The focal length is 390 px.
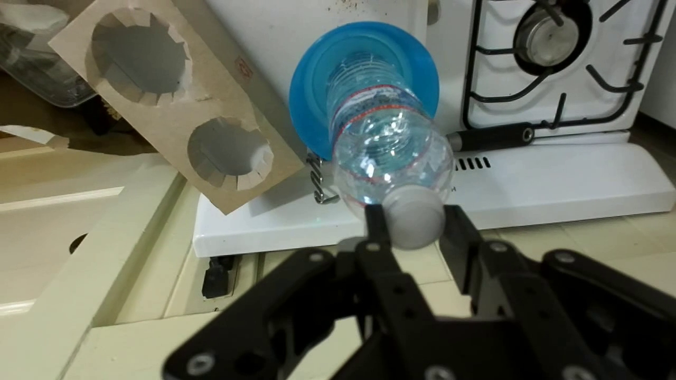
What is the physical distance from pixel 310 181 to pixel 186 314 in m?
0.209

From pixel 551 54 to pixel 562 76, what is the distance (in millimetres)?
38

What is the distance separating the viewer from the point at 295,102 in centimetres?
30.4

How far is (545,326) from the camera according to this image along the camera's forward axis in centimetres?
8.4

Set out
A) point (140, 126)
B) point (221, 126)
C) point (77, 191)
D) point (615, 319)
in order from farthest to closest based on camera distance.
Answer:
point (77, 191), point (221, 126), point (140, 126), point (615, 319)

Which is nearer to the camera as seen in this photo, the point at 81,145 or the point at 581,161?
the point at 581,161

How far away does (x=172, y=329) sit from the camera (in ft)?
1.307

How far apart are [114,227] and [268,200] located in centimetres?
26.4

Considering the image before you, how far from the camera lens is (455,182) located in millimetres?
503

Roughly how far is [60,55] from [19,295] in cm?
54.2

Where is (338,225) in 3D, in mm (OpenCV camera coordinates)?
(-3, 41, 462)

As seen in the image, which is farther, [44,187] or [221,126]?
[44,187]

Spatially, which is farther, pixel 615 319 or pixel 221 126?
pixel 221 126

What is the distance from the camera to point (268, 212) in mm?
472

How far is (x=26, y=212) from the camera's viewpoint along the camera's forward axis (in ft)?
3.007

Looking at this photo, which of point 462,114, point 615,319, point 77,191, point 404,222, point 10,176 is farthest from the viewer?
point 10,176

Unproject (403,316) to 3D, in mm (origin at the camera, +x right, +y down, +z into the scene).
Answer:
(14, 28, 88)

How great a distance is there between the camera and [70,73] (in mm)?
618

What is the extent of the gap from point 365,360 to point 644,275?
45.1cm

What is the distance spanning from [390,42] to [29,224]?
94.6 cm

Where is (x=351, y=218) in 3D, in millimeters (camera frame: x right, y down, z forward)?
(12, 33, 465)

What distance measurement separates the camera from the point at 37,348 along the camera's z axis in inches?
15.54

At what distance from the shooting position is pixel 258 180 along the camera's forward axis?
1.329 feet
